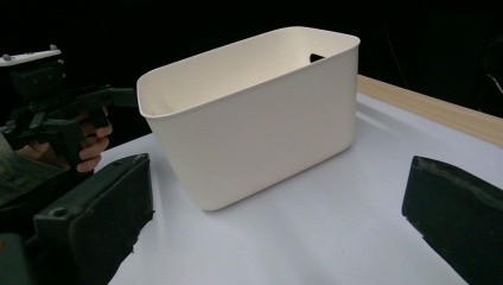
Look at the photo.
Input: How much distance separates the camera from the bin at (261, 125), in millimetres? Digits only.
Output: 276
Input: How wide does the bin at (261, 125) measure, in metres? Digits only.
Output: 0.230
